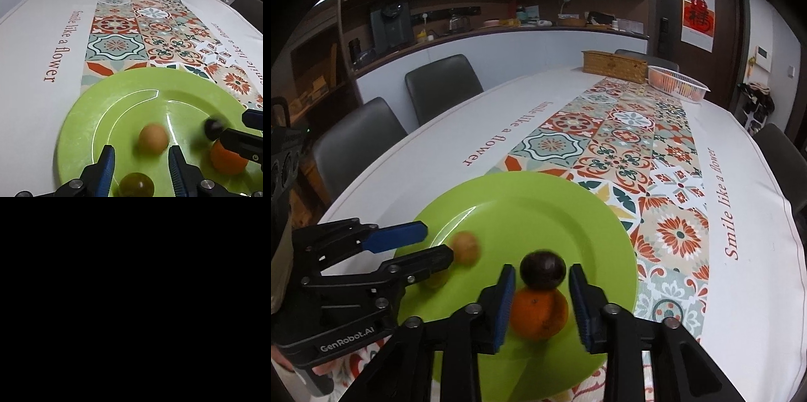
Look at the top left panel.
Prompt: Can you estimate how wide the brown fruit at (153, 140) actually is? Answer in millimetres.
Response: approximately 29 millimetres

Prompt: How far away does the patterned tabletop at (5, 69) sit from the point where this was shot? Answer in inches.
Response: approximately 9.0 inches

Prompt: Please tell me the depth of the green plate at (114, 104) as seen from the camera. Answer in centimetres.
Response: approximately 19.4 centimetres

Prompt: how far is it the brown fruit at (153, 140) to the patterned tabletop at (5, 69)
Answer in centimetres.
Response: approximately 25.6 centimetres

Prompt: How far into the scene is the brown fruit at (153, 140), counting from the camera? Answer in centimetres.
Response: approximately 15.9 centimetres

